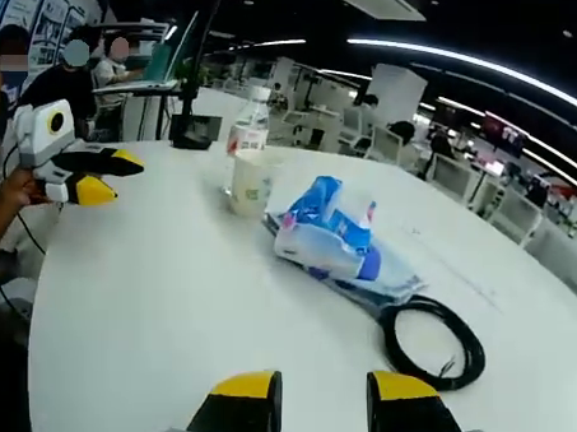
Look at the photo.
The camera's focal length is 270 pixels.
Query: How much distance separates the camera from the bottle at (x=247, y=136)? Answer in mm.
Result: 401
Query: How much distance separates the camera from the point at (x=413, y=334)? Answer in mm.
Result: 251
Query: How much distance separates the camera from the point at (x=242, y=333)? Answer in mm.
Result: 214
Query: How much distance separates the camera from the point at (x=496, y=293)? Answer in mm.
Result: 375
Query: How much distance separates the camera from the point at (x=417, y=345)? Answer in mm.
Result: 236
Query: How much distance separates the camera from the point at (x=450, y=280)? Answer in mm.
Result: 373
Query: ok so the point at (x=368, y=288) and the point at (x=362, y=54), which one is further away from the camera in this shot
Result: point at (x=362, y=54)
